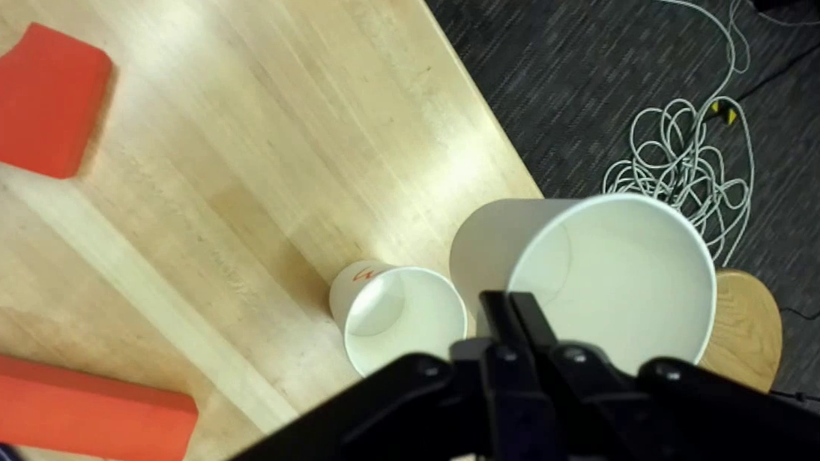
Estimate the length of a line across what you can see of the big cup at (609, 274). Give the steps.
Real size ≈ 10.1 cm
Edges: (465, 225), (714, 311)
Size in pixels = sqrt((714 - 465)^2 + (311 - 225)^2) = 263 px
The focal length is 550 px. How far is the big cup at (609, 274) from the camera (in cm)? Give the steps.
Distance = focal length * real size / size in pixels = 550 * 10.1 / 263 = 21.1 cm
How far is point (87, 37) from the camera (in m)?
0.322
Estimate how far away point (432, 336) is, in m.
0.366
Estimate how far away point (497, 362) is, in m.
0.123
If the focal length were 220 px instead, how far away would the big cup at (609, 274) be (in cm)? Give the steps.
Distance = focal length * real size / size in pixels = 220 * 10.1 / 263 = 8.4 cm
